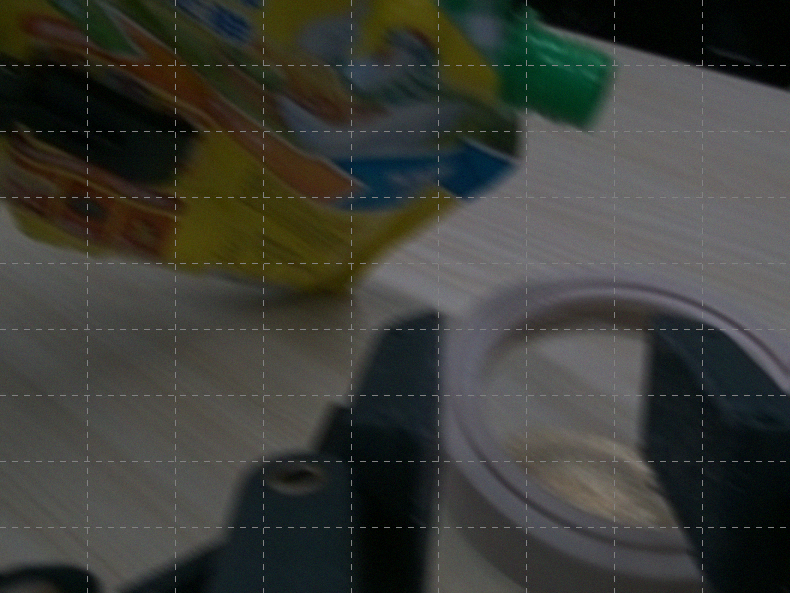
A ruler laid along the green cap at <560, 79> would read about 2.7 cm.
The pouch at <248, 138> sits 20.3 cm from the camera.
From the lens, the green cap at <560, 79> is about 16.8 cm away.
